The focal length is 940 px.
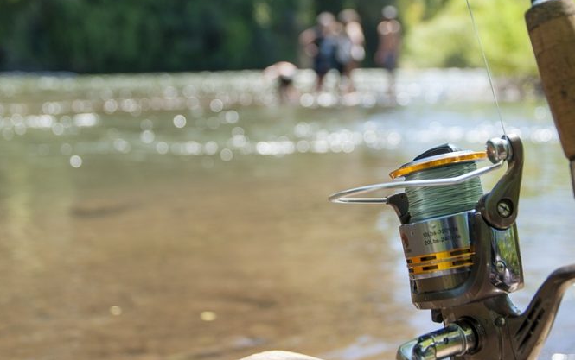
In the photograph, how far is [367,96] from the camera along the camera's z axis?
22268 mm

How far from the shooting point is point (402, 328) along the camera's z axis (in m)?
4.19

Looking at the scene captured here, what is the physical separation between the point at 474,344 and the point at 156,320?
8.20 ft

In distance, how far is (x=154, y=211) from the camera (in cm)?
707

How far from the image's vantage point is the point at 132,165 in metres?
9.79

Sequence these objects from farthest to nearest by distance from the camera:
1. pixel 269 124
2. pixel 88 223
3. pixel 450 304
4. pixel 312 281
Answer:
pixel 269 124 > pixel 88 223 > pixel 312 281 > pixel 450 304

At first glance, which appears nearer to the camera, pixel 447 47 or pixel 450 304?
pixel 450 304

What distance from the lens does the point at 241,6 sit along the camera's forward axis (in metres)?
48.9

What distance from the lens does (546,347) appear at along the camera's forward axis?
3930mm

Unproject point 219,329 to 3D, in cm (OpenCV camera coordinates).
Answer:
(-31, 67, 422)

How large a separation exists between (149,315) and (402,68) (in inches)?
2166

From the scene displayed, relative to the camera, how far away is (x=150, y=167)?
9677 millimetres

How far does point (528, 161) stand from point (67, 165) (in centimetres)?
479

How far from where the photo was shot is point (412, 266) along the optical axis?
212 centimetres

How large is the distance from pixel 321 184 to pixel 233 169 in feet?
4.67

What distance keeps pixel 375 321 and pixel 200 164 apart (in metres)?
5.79

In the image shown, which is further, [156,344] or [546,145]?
[546,145]

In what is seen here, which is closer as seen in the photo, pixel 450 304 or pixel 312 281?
pixel 450 304

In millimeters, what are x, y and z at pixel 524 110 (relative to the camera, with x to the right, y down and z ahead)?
(4171, -1233, 16518)

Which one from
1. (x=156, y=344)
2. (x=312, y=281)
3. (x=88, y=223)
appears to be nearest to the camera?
(x=156, y=344)

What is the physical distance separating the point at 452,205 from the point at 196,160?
8.31 m

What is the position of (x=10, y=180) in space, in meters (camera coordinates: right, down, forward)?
(-2.57, 0.01, 8.72)

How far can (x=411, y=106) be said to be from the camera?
18.6 meters
